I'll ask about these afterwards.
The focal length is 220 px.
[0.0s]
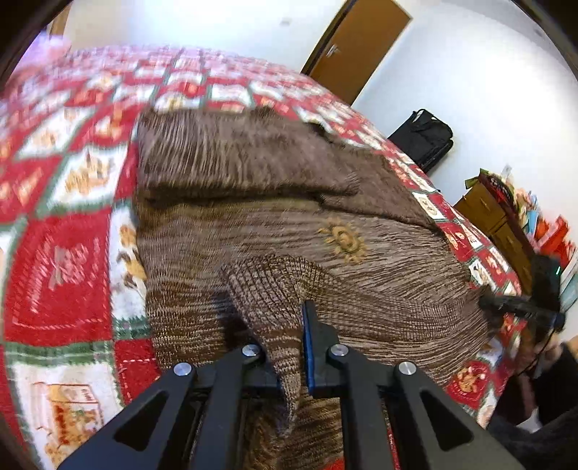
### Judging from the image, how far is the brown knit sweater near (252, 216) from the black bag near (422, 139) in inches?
87.0in

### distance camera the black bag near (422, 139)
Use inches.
65.1in

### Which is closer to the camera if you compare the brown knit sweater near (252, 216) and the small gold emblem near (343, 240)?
the brown knit sweater

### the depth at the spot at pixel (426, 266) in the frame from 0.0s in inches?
9.8in

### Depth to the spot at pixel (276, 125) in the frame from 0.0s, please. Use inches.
11.6in

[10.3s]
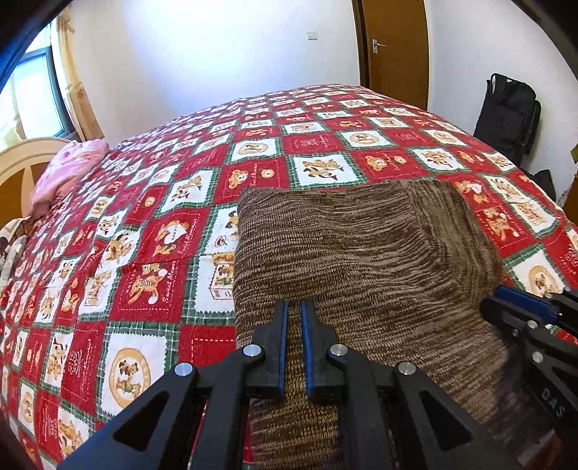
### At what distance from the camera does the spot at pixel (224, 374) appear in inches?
2.5in

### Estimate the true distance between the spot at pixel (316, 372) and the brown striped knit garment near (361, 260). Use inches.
3.3in

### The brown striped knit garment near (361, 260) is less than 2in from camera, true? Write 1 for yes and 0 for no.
0

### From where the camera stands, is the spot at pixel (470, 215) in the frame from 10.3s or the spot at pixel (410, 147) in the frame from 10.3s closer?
the spot at pixel (470, 215) in the frame from 10.3s

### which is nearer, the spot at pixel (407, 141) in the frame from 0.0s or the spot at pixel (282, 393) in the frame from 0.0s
the spot at pixel (282, 393) in the frame from 0.0s

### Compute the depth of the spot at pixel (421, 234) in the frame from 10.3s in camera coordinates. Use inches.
5.5in

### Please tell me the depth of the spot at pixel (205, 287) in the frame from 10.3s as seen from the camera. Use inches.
6.7in

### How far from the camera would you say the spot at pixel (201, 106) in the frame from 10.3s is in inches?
64.0in

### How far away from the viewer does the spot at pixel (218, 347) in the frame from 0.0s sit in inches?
3.8in

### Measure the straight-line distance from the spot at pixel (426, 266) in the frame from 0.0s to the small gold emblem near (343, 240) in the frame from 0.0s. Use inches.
5.5in

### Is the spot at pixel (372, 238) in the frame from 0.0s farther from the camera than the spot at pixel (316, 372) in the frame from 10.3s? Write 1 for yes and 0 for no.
1

